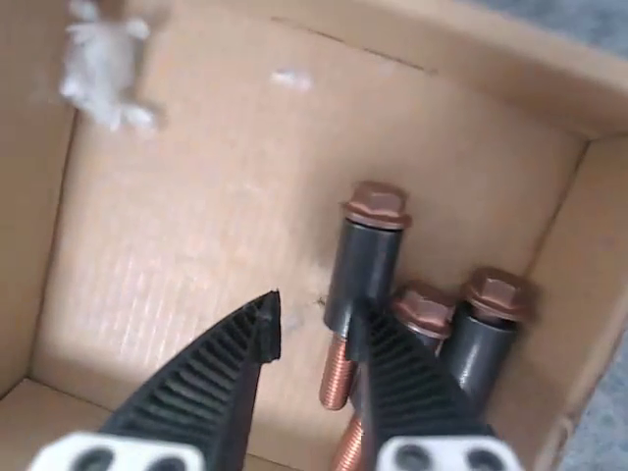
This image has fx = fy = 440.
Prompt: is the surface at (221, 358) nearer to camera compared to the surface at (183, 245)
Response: Yep.

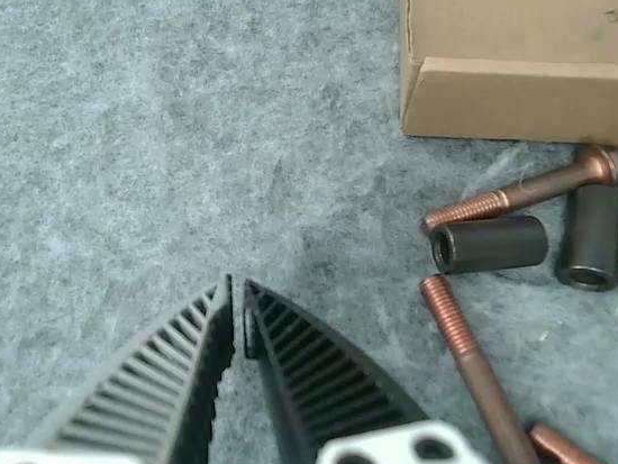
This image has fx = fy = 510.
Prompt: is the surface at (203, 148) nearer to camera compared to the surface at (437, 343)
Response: Nope.

